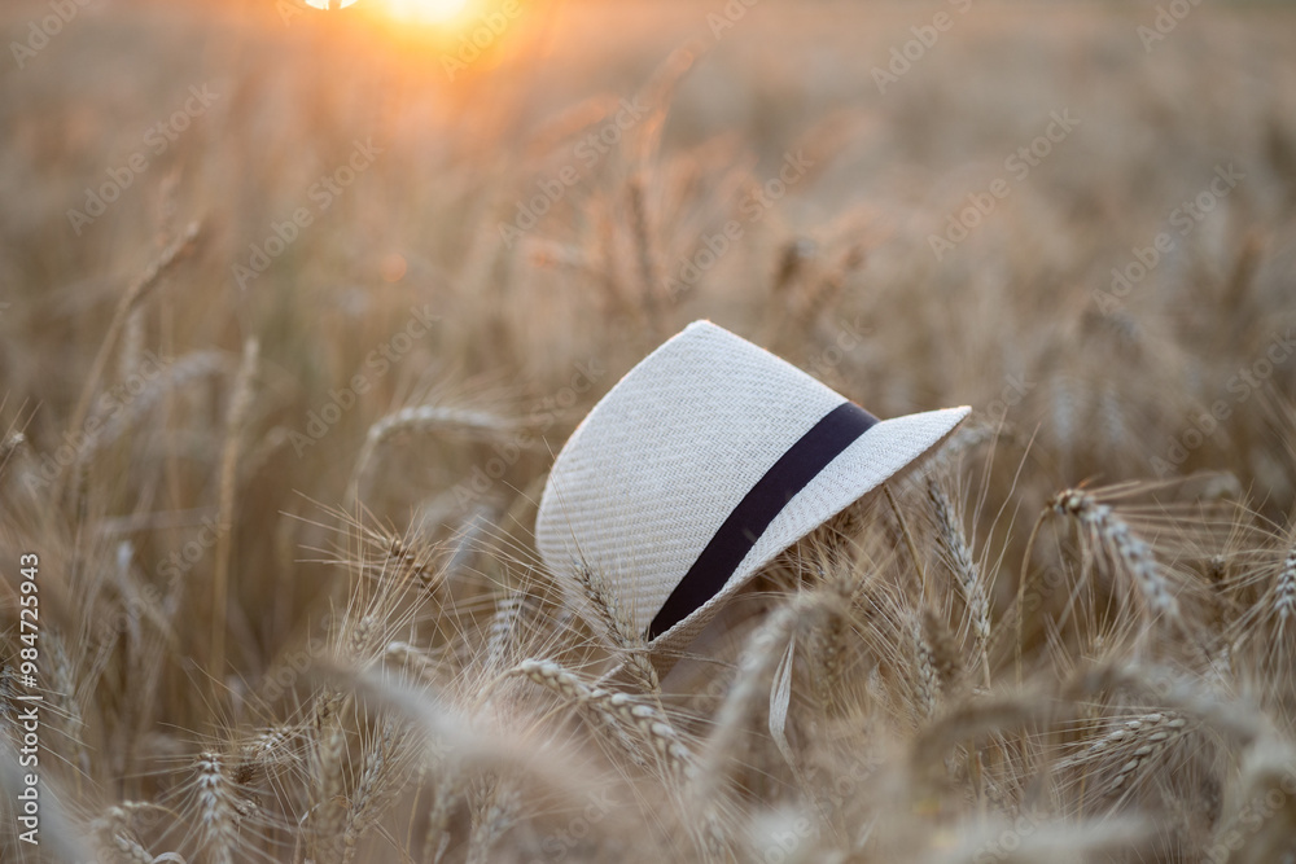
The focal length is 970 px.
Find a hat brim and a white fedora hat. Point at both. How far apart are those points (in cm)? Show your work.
Hat brim: pixel (822, 507), depth: about 56.2 cm
White fedora hat: pixel (710, 477), depth: about 59.2 cm
Gap in the image plane: about 6.4 cm
Depth gap = 59.2 - 56.2 = 3.0 cm
Distance = sqrt(gap in the image plane^2 + depth gap^2) = sqrt(6.4^2 + 3.0^2) = 7.1 cm
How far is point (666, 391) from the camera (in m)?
0.62
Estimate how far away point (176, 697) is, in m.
0.76
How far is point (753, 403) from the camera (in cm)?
61.1
